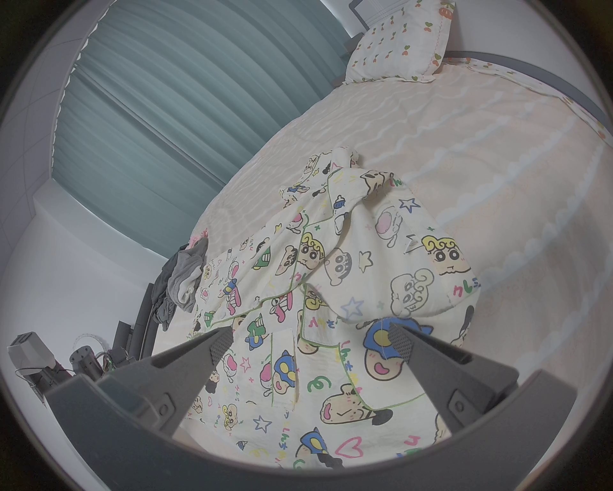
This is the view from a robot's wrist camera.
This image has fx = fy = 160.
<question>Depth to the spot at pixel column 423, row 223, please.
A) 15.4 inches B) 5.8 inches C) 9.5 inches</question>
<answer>B</answer>
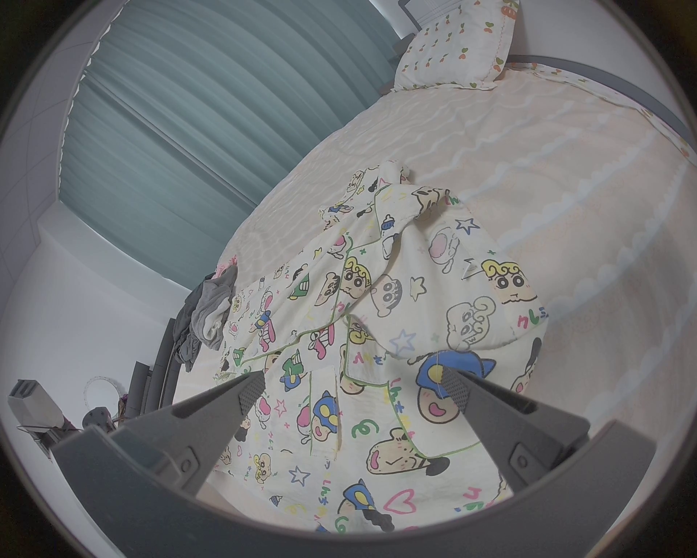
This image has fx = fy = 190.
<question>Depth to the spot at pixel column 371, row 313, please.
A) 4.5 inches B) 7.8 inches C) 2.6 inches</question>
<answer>B</answer>
